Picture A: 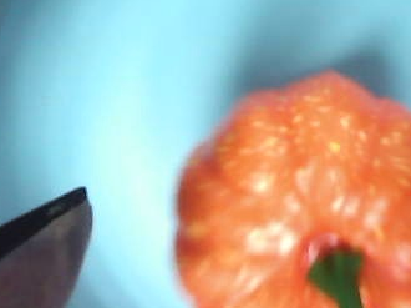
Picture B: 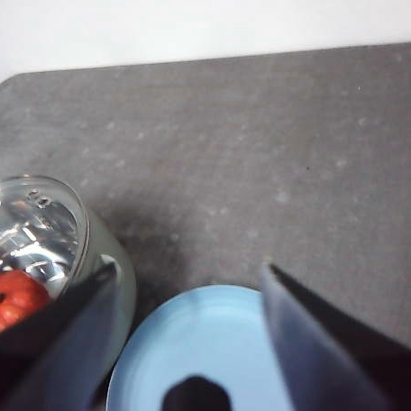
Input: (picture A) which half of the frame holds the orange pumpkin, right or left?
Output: right
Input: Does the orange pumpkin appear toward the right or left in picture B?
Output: left
